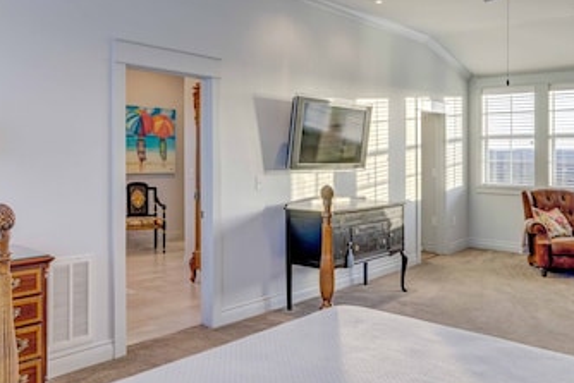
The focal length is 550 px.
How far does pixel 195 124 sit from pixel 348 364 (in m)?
4.18

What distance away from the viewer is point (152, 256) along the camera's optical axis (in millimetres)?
7819

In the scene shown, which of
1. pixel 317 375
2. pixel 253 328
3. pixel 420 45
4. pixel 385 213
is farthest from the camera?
pixel 420 45

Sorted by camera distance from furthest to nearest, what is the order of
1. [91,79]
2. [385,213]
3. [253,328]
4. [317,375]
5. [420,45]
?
[420,45] > [385,213] > [253,328] > [91,79] > [317,375]

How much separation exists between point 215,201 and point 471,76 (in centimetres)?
527

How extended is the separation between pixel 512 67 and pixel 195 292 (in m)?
5.31

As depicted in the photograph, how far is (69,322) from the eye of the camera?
12.0 feet

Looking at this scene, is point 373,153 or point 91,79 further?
point 373,153

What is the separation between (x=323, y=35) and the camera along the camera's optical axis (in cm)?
547

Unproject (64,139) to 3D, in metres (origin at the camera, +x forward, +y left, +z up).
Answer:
(3.58, 1.41, 0.34)

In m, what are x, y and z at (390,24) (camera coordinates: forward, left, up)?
(6.29, -1.23, 1.96)

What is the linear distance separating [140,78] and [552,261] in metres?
6.49

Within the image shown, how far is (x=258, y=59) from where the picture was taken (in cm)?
482

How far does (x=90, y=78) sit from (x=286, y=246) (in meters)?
2.32

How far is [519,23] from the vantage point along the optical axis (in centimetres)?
631

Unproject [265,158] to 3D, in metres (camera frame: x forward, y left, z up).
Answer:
(4.96, 0.18, 0.30)

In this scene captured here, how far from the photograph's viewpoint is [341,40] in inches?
224

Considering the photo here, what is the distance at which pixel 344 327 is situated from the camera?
234 cm

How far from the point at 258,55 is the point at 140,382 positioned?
11.5 feet

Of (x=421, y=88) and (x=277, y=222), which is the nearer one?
(x=277, y=222)

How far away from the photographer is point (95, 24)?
12.1 feet

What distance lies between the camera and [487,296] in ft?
18.0

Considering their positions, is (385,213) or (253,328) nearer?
(253,328)
